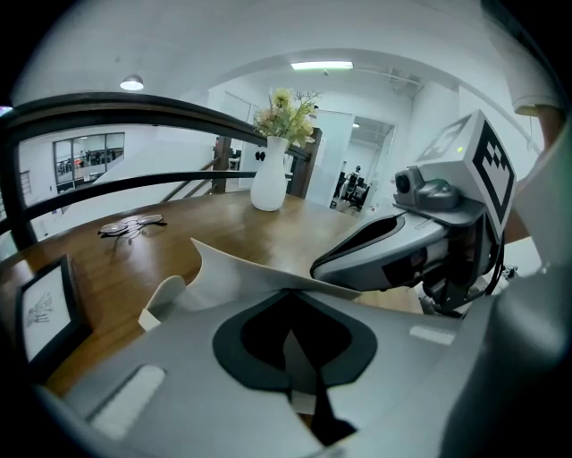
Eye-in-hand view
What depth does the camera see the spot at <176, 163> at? 130.9 centimeters
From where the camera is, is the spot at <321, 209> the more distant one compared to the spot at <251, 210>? Yes
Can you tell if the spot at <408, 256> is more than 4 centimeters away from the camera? Yes
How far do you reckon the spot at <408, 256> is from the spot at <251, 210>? 35.2 centimeters
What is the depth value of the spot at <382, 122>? 205.7 centimeters
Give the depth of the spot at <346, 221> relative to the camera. 47.7 centimeters
